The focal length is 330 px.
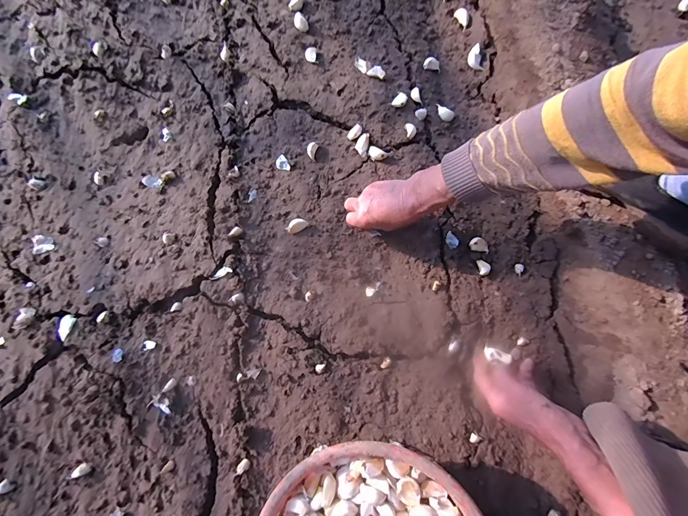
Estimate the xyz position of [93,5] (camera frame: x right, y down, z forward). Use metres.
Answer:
(-0.466, -0.472, 0.611)

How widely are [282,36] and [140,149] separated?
339 millimetres

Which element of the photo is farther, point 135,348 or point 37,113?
point 37,113

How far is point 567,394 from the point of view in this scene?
486mm

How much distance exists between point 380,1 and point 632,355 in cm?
74.5

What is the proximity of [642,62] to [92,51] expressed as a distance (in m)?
0.795

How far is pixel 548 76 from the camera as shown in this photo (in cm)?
53.2

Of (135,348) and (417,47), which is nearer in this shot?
(135,348)

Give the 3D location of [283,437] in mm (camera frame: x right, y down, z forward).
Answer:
(-91, 271, 493)

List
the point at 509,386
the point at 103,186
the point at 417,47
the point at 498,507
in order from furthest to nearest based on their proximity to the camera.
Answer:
the point at 417,47 → the point at 103,186 → the point at 498,507 → the point at 509,386

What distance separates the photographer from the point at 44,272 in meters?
0.522

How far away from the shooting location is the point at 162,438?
0.492 m

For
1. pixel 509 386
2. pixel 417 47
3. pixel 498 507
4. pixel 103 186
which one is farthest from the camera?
pixel 417 47

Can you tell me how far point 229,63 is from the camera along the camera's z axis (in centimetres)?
61.4

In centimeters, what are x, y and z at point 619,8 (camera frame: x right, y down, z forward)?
(56.1, -50.8, 66.7)

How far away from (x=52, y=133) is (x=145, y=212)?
243mm

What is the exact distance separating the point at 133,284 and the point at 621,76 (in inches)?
24.76

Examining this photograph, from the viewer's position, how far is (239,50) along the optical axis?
618mm

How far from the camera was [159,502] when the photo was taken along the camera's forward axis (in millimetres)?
476

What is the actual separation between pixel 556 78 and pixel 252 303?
60.5 cm

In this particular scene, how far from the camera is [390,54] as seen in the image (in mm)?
626

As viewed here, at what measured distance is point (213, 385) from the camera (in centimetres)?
49.8

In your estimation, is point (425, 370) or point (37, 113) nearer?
point (425, 370)
